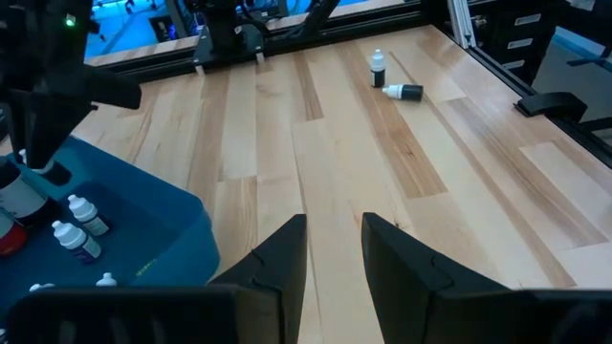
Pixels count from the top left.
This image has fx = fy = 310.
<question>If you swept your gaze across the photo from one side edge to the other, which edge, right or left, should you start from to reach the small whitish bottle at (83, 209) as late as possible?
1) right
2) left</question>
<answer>1</answer>
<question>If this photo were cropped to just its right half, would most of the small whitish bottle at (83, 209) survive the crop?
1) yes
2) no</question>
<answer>2</answer>
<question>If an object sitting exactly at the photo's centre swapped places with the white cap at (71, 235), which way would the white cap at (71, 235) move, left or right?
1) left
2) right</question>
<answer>2</answer>
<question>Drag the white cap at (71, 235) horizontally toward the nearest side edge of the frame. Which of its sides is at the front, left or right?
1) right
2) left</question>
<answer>2</answer>
